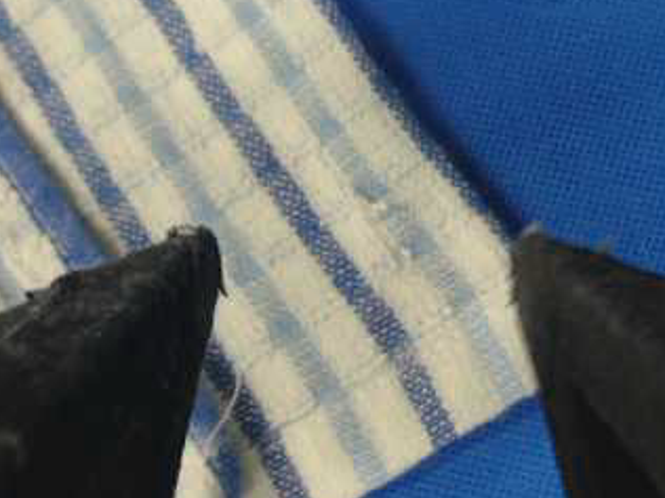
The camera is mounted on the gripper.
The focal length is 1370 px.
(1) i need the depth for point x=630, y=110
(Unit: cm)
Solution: ~24.7cm.
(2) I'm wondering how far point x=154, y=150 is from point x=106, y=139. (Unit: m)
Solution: ~0.010m.
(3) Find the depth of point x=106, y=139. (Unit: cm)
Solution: ~25.6cm.
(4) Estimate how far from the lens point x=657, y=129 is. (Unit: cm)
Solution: ~24.6cm.
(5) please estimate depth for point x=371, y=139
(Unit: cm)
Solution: ~24.8cm.
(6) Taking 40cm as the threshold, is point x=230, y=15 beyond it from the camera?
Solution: No.
